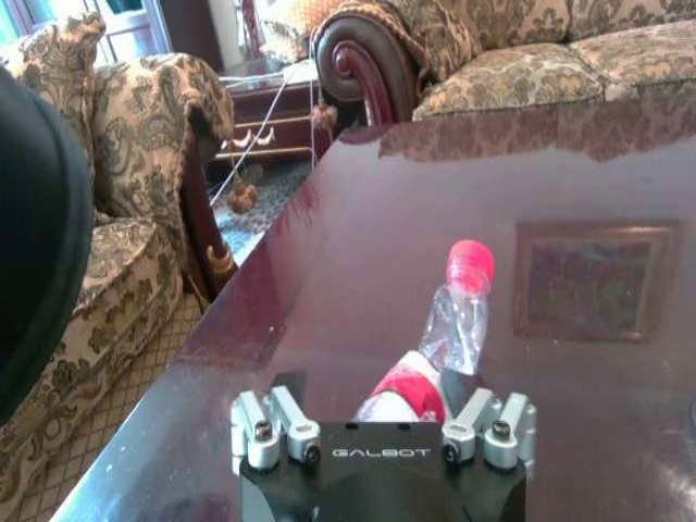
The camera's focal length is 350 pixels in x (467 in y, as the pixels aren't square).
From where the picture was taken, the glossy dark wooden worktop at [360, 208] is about 504 mm away.
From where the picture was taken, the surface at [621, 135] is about 529 mm away.
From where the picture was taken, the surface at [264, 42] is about 1925 mm away.
